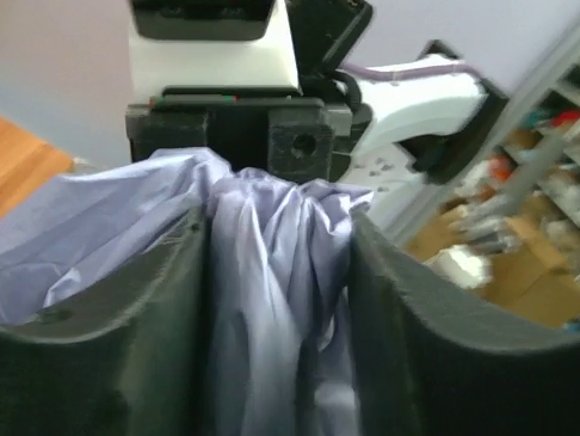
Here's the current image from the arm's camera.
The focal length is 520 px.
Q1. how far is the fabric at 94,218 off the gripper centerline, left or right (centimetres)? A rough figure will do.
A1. Left by 5 cm.

